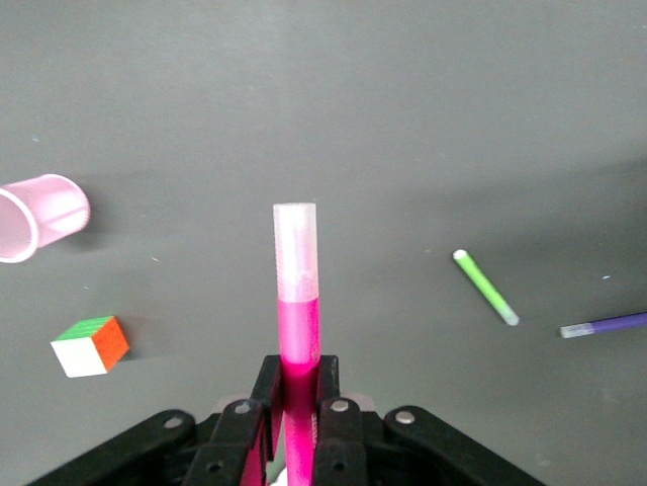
Between the point at (425, 415) and the pink marker near (298, 305), which is further from where the shot was taken?
The pink marker near (298, 305).
Please give distance of the point at (315, 371) from the pink marker near (298, 305). Round it. Say it as you would aloud.
One inch.
The point at (301, 280) is how far from the point at (100, 85)? Round it. Say it as you would aloud.
Eighteen inches.
